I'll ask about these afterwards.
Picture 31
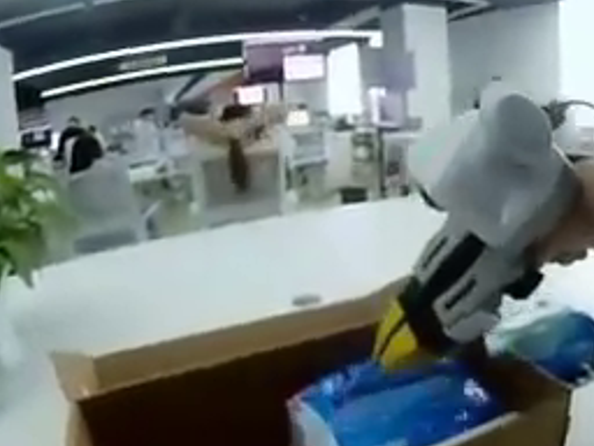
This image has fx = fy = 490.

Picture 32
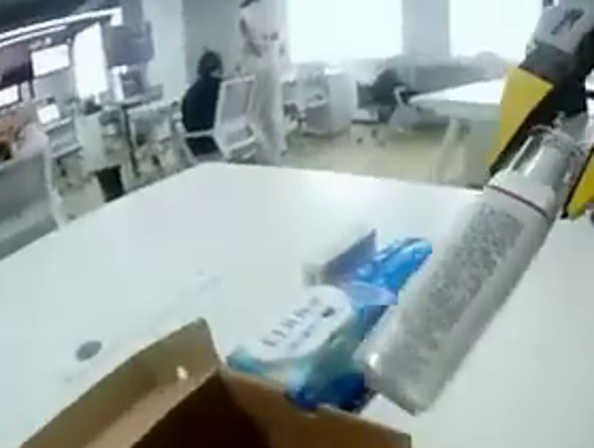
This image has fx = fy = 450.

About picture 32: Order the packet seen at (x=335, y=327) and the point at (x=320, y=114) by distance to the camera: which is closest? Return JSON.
{"answer": "packet seen at (x=335, y=327)"}
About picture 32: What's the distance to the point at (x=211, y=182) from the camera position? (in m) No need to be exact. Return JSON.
{"answer_m": 1.1}
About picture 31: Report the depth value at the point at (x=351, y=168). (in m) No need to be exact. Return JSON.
{"answer_m": 5.5}
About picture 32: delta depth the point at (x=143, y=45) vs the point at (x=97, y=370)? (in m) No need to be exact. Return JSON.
{"answer_m": 3.1}
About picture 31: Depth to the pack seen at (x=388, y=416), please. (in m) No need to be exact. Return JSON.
{"answer_m": 0.3}
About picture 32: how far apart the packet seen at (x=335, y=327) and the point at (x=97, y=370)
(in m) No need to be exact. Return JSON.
{"answer_m": 0.3}
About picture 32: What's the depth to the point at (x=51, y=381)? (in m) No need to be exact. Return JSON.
{"answer_m": 0.5}
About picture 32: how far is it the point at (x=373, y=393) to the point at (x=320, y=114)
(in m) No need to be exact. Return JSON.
{"answer_m": 4.9}
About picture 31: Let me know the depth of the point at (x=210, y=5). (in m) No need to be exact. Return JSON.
{"answer_m": 5.8}
